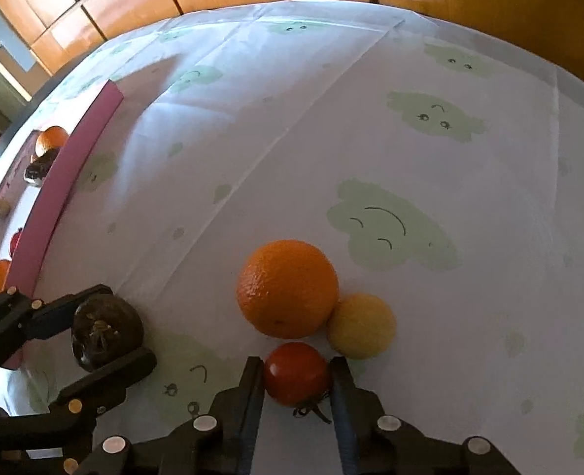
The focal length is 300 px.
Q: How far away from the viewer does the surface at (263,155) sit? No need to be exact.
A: 0.18 m
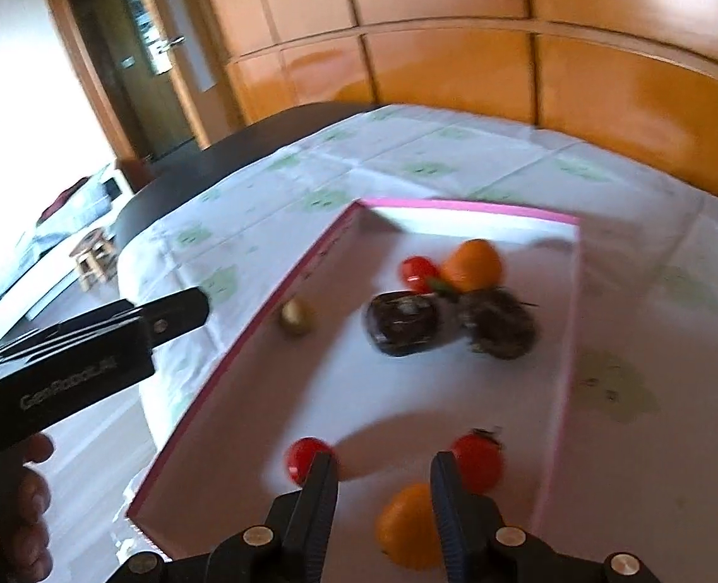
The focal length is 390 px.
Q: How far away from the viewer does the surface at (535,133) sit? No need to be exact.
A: 0.45 m
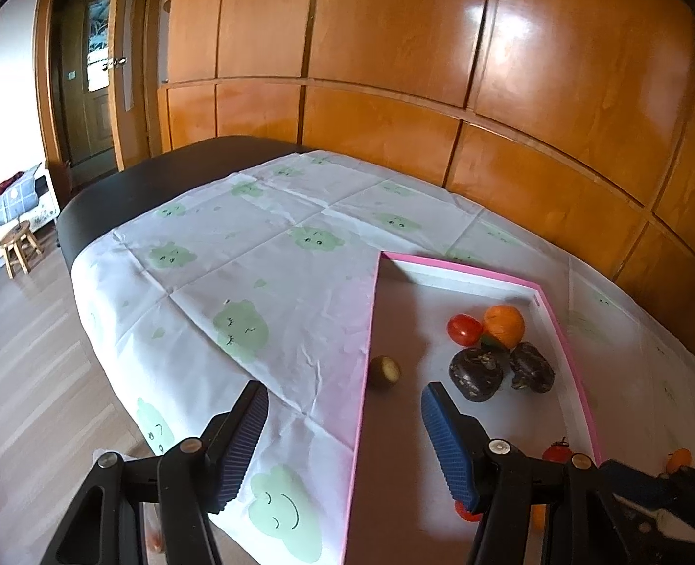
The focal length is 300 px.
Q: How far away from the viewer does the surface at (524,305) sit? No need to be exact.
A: 0.29 m
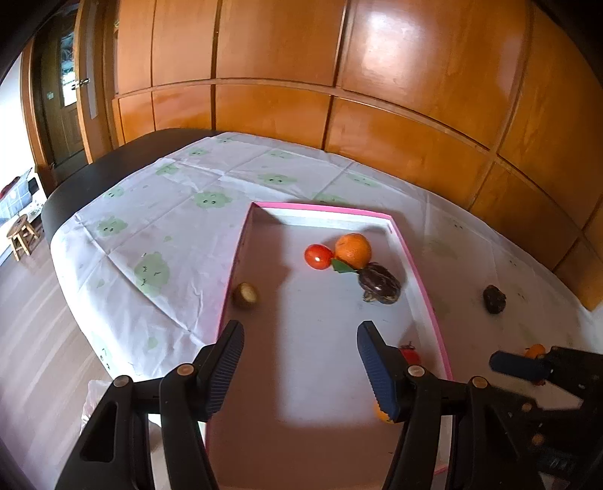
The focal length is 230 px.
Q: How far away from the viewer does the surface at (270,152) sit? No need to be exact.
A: 0.46 m
